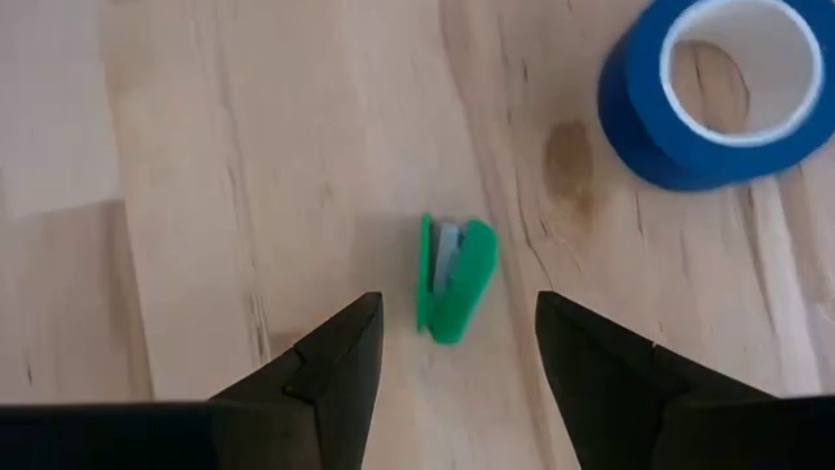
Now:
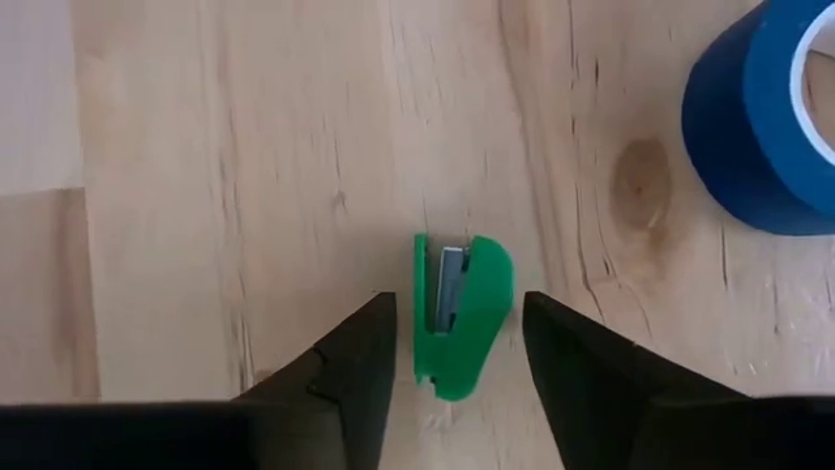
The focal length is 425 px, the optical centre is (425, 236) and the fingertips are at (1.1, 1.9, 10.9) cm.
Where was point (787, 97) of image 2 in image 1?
[660, 83]
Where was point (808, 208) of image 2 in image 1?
[690, 172]
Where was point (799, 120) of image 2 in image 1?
[670, 101]
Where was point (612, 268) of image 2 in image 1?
[549, 230]
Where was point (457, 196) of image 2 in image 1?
[420, 183]
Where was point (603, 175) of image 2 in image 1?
[536, 155]
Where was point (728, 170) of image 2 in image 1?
[630, 142]
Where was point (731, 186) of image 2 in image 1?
[638, 155]
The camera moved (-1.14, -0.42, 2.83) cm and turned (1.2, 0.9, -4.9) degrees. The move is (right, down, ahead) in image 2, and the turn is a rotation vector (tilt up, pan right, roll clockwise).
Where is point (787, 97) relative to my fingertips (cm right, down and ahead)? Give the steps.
Same point in image 1: (660, 83)
Lens distortion: small
Without the rotation = (660, 83) rotated by (-1.2, -0.9, 4.9) degrees = (661, 114)
Parallax in x = 661 - 787 = -126 px
Pixels from centre = 661 - 425 = 236 px
Depth = (focal length × move right - pixels from centre × move ahead) / parallax = (425 × (-1.14) - 236 × 2.83) / (-126) = (-484.5 - 667.88) / (-126) = -1152.38 / (-126) = 9.1 cm
Right of the camera = (x - centre x) × depth / focal length = (787 - 425) × 9.1 / 425 = 7.8 cm
Down from the camera = (y - centre y) × depth / focal length = (97 - 236) × 9.1 / 425 = -3.0 cm
Offset = (right, down, depth) - fingertips = (7.8, -3.0, 9.1) - (1.1, 1.9, 10.9) = (6.7, -4.9, -1.8) cm
Is that point where the fingertips would close? no
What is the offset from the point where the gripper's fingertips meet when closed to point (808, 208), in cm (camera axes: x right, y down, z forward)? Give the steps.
Same point in image 1: (690, 172)
Lens distortion: small
Without the rotation = (690, 172) rotated by (-1.2, -0.9, 4.9) degrees = (684, 204)
Parallax in x = 684 - 808 = -124 px
Pixels from centre = 684 - 425 = 259 px
Depth = (focal length × move right - pixels from centre × move ahead) / parallax = (425 × (-1.14) - 259 × 2.83) / (-124) = (-484.5 - 732.97) / (-124) = -1217.47 / (-124) = 9.8 cm
Right of the camera = (x - centre x) × depth / focal length = (808 - 425) × 9.8 / 425 = 8.8 cm
Down from the camera = (y - centre y) × depth / focal length = (208 - 236) × 9.8 / 425 = -0.6 cm
Offset = (right, down, depth) - fingertips = (8.8, -0.6, 9.8) - (1.1, 1.9, 10.9) = (7.7, -2.5, -1.1) cm
Is that point where the fingertips would close? no
